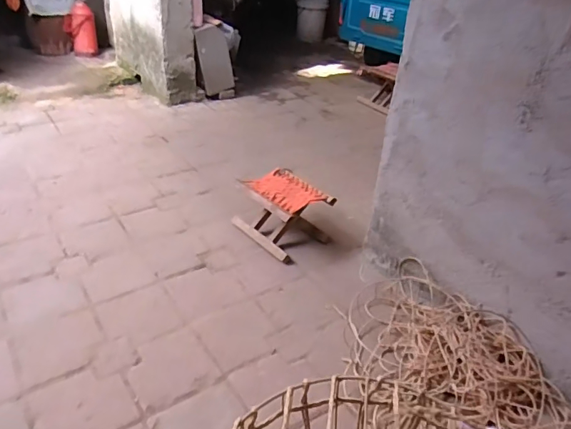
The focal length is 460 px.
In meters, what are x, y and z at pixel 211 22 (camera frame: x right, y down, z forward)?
(-0.434, -1.126, 2.694)

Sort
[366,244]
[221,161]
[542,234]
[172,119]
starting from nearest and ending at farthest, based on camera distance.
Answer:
[542,234]
[366,244]
[221,161]
[172,119]

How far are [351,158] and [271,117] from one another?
746mm

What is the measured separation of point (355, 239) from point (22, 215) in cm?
122.3

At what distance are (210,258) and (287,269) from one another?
0.256 m

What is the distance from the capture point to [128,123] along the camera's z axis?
246.8 centimetres

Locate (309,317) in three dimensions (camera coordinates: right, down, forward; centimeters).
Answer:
(6.9, 29.9, 132.9)

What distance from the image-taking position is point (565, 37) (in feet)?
2.911

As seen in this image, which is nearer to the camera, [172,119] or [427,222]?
[427,222]

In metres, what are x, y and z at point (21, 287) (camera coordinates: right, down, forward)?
(-0.772, 0.211, 1.338)

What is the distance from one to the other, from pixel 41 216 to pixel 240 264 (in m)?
0.787

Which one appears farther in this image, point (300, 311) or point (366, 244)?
point (366, 244)

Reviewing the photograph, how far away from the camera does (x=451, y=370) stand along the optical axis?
3.832 feet

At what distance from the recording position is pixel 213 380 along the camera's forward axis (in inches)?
43.45

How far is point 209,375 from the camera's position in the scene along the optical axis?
3.649 feet

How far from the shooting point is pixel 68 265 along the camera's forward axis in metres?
1.448

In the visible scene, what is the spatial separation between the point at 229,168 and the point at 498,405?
4.667ft

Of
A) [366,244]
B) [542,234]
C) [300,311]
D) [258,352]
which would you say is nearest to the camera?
[542,234]

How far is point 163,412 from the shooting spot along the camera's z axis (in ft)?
3.307

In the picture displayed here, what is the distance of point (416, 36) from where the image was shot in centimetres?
115.4

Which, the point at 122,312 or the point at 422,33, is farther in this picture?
the point at 122,312

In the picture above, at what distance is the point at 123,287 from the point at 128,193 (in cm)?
60.4

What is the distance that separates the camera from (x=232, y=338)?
1229 mm
